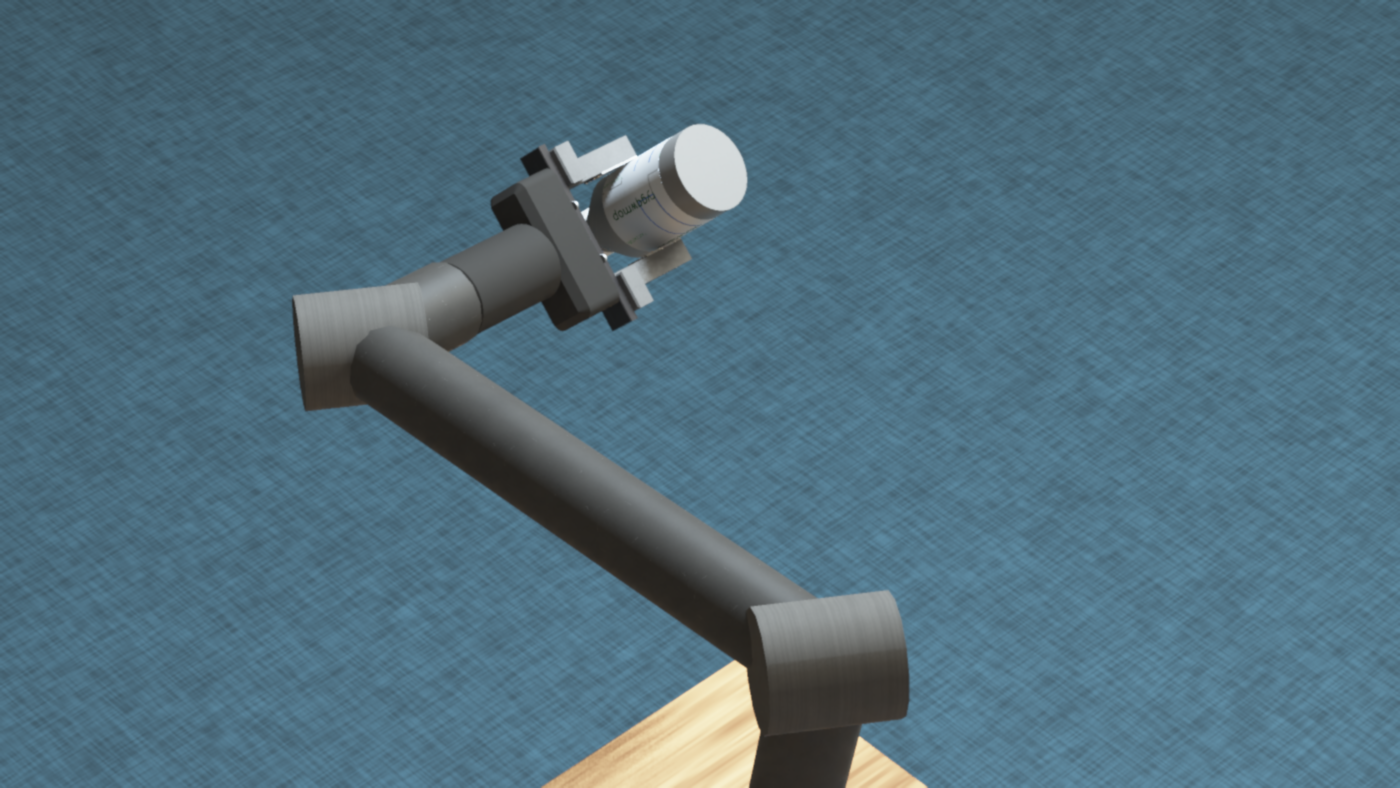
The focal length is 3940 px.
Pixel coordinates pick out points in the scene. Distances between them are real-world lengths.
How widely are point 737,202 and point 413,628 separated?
121.6cm

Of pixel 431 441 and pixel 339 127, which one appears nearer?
pixel 431 441

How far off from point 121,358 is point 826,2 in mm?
893

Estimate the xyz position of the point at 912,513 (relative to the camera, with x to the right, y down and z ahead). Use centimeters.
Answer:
(19.0, 10.7, 351.4)

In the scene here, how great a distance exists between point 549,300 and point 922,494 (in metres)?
1.353

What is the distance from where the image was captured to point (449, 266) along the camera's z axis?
2.153 meters

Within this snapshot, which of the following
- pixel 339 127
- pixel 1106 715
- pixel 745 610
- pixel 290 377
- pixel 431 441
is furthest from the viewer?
pixel 339 127

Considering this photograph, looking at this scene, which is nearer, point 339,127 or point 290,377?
point 290,377

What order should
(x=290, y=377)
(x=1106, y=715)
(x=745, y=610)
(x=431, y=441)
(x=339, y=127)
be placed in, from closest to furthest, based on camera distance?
(x=745, y=610)
(x=431, y=441)
(x=1106, y=715)
(x=290, y=377)
(x=339, y=127)

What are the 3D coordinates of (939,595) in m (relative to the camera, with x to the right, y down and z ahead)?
(0.209, 0.176, 3.434)

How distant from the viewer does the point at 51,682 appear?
131.28 inches

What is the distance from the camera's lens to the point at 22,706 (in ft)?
10.867

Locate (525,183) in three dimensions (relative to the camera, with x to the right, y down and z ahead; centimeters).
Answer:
(-9.8, -11.8, 220.7)

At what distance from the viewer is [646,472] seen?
355.0 centimetres

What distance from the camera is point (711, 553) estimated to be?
75.48 inches

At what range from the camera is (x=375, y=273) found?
376.0 cm

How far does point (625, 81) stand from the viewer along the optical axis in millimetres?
4002

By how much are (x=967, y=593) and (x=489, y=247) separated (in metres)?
1.333

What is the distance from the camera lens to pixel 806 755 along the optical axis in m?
1.916

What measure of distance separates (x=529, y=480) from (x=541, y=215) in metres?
0.258

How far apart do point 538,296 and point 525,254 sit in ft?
0.086

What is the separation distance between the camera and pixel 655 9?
4.099 meters
